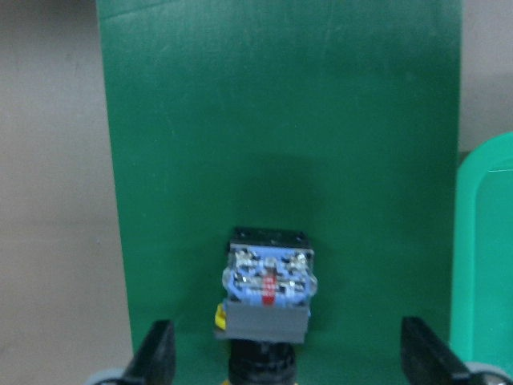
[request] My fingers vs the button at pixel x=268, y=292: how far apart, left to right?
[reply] left: 0.3 in
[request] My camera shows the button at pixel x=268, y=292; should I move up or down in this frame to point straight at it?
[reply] up
